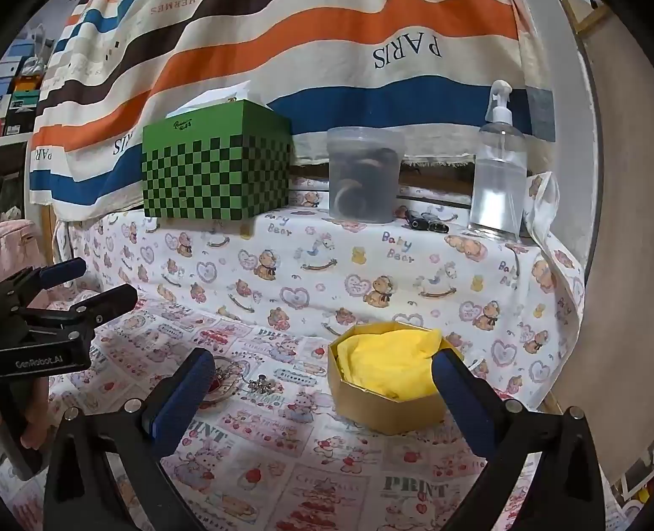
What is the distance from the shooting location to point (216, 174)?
9.97 inches

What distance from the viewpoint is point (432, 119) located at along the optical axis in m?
0.268

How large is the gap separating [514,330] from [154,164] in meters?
0.478

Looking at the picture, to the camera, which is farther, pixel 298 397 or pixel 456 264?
pixel 456 264

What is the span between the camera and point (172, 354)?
24.7 centimetres

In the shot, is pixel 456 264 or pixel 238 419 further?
pixel 456 264

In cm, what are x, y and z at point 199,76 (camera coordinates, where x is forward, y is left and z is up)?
(31.1, 21.2, 32.0)

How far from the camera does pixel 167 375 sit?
214mm

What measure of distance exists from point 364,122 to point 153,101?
0.344 m

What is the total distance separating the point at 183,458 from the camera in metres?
0.129

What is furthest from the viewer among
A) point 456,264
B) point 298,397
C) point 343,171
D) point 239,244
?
point 239,244

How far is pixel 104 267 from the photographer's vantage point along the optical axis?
40.0 cm

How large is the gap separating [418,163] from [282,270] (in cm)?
22.1

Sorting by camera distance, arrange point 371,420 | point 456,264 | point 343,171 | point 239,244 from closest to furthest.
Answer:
point 371,420, point 456,264, point 343,171, point 239,244

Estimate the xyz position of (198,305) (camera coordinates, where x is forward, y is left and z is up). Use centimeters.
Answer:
(35.4, 19.4, -5.9)

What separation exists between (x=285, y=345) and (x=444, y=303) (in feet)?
0.609

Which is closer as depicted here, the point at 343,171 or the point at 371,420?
the point at 371,420

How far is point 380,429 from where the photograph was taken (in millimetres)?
174

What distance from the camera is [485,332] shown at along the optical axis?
25.7 cm

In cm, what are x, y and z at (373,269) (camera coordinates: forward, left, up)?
(27.1, -4.9, -0.4)

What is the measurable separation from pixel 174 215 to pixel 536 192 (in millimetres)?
454

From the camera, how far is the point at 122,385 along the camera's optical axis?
0.180 m

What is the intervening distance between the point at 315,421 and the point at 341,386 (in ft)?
0.137
